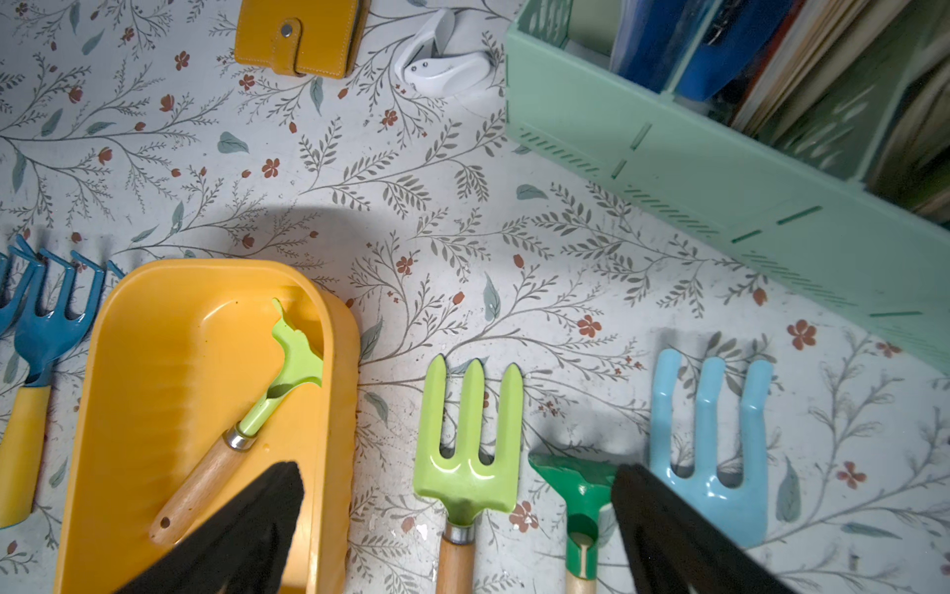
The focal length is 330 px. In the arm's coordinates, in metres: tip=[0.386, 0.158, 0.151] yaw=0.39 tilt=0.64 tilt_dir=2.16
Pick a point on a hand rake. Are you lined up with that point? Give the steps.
Hand rake: pixel (473, 485)
Where the gripper would land, going straight down: (493, 402)
Error right in the image ≈ -0.013 m
Error up in the image ≈ -0.051 m
Image right, in the arm's axes = (cos(yaw), sin(yaw)) = (cos(0.39), sin(0.39)) = (0.925, 0.380)
Image up, in the arm's axes = (-sin(yaw), cos(yaw)) = (-0.380, 0.925)
Move = error right * image right + error up * image up = -0.013 * (0.925, 0.380) + (-0.051) * (-0.380, 0.925) = (0.007, -0.052) m
Goal = tip + move = (0.386, 0.158) + (0.007, -0.052) = (0.393, 0.106) m
Length of the move = sqrt(0.007^2 + (-0.052)^2) = 0.052 m
Lined up (within 0.02 m)? 0.052 >= 0.02, so no
